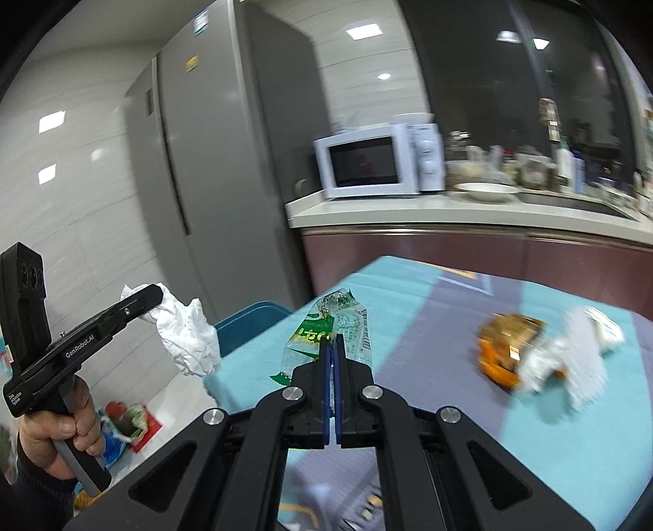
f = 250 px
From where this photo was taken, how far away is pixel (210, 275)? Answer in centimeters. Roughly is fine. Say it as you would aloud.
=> One hundred three centimetres
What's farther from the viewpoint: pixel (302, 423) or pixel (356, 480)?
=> Pixel (356, 480)
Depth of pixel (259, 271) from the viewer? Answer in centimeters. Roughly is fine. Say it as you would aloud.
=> Eighty-nine centimetres
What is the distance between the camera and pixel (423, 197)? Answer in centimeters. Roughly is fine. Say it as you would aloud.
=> Seventy-five centimetres
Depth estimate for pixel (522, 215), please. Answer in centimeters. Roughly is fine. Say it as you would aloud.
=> Forty-nine centimetres
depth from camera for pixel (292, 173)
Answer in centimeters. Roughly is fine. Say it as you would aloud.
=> Eighty-five centimetres
